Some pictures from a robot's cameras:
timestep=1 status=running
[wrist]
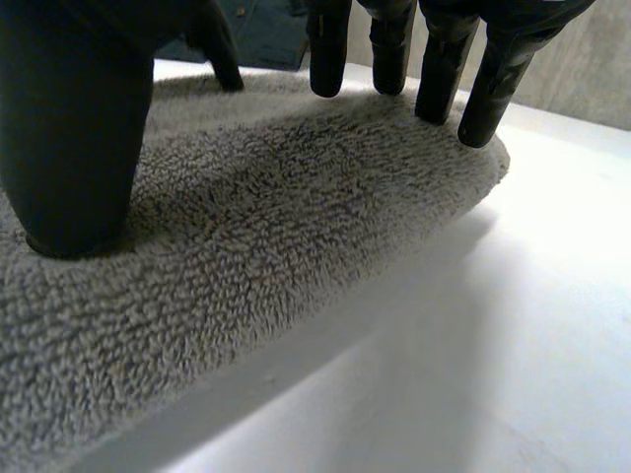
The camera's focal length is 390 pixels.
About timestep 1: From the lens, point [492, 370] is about 13.4cm away.
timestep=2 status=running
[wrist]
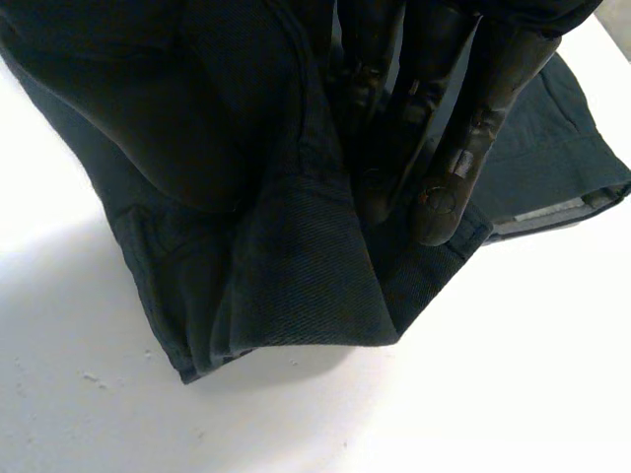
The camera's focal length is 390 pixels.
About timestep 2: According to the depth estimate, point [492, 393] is 18.9cm from the camera.
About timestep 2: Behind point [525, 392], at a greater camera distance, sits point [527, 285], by 3.7cm.
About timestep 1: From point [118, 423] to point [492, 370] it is 11.6cm.
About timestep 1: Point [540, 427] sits 11.7cm from the camera.
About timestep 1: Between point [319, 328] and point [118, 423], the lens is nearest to point [118, 423].
